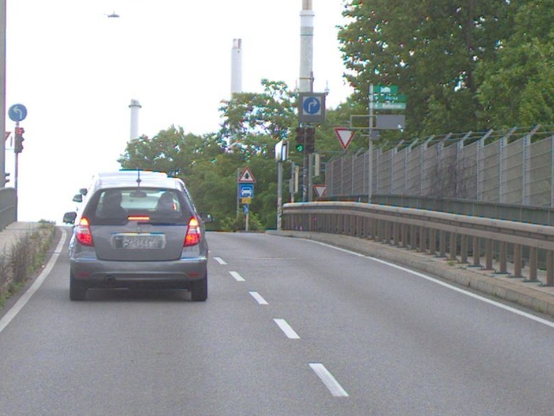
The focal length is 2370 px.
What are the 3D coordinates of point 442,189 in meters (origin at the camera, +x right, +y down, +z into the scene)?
(3.60, -0.40, 51.61)

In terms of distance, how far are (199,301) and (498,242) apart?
9.58 m

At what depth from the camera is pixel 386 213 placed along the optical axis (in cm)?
5328

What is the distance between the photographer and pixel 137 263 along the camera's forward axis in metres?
29.5

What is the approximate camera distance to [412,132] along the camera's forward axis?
6368 centimetres

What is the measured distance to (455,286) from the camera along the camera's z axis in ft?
113

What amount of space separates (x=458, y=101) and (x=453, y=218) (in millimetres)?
17920

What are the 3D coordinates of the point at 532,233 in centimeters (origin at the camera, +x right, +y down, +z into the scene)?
(372, 37, 3459)

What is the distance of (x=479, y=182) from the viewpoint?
4641 cm

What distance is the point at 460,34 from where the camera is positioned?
62.1 m

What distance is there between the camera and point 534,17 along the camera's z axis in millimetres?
59775

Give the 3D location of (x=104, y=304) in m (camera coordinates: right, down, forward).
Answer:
(-2.14, 1.19, 29.41)

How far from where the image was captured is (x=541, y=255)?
34.4m

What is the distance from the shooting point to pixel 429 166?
54.1 meters
